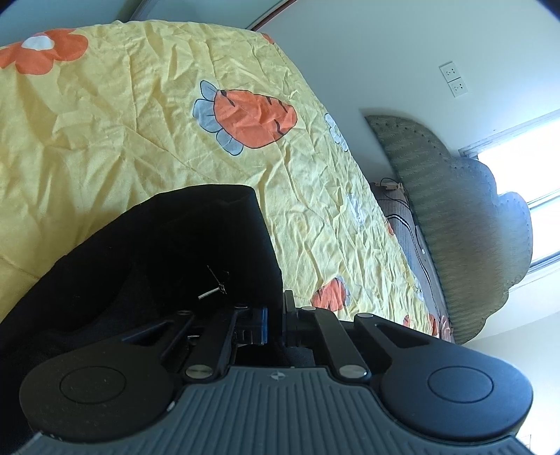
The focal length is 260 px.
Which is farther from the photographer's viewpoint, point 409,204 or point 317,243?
point 409,204

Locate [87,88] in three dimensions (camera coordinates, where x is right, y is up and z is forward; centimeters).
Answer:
(-14.8, 11.5, 14.1)

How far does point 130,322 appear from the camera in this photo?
130mm

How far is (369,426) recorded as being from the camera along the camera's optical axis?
4.1 centimetres

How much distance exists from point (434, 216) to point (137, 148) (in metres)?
1.54

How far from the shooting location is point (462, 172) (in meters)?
1.11

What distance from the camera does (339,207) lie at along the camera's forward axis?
44.1cm

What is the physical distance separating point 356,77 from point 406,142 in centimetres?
41.9

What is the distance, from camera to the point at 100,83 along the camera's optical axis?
0.15 m

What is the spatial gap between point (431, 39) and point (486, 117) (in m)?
0.50

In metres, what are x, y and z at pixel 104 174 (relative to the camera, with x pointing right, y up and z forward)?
(-0.119, 0.042, 0.150)

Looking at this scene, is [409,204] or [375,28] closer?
[375,28]

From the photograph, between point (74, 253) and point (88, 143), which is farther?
point (88, 143)

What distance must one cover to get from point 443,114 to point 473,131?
0.20 metres

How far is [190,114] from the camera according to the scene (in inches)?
9.01

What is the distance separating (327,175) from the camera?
0.45 metres

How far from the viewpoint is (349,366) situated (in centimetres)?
6.1

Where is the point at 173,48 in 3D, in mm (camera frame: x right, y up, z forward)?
(-119, 215, 227)

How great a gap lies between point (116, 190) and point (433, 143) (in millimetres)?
1394

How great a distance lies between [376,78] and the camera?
3.462ft

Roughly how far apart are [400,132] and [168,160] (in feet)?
4.19

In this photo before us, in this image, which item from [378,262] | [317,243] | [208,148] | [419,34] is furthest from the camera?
[419,34]

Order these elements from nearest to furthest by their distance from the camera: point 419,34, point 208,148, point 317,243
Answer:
point 208,148, point 317,243, point 419,34
